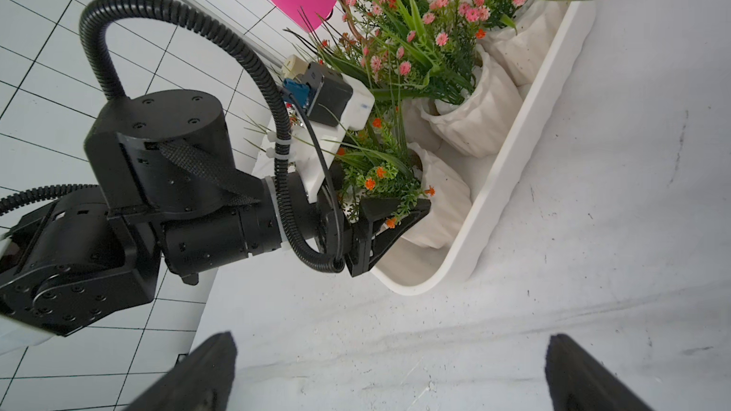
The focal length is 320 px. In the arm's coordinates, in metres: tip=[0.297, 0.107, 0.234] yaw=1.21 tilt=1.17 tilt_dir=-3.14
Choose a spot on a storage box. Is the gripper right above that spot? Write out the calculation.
Storage box: pixel (511, 181)
Spot straight below the gripper: (580, 373)
Gap right in the image: about -0.009 m
Gap up in the image: about 0.142 m
Image right, in the arm's axes = (cos(yaw), sin(yaw)) = (cos(1.21), sin(1.21)) = (0.353, 0.936)
Image up, in the arm's axes = (-sin(yaw), cos(yaw)) = (-0.936, 0.353)
Move = gap right * image right + gap up * image up = -0.009 * (0.353, 0.936) + 0.142 * (-0.936, 0.353) = (-0.136, 0.042) m
New position = tip + move = (0.297, 0.107) + (-0.136, 0.042) = (0.161, 0.149) m
Length of the move = sqrt((-0.136)^2 + 0.042^2) = 0.142 m
Lined up (within 0.02 m)? 0.142 >= 0.02, so no
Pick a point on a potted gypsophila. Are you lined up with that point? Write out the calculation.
Potted gypsophila: pixel (444, 206)
Spot straight below the gripper: (580, 373)
Gap right in the image: about -0.074 m
Gap up in the image: about 0.134 m
Image right, in the arm's axes = (cos(yaw), sin(yaw)) = (cos(1.21), sin(1.21)) = (0.353, 0.936)
Image up, in the arm's axes = (-sin(yaw), cos(yaw)) = (-0.936, 0.353)
Move = gap right * image right + gap up * image up = -0.074 * (0.353, 0.936) + 0.134 * (-0.936, 0.353) = (-0.152, -0.022) m
New position = tip + move = (0.297, 0.107) + (-0.152, -0.022) = (0.145, 0.085) m
Length of the move = sqrt((-0.152)^2 + (-0.022)^2) = 0.154 m
Lined up (within 0.02 m)? 0.154 >= 0.02, so no
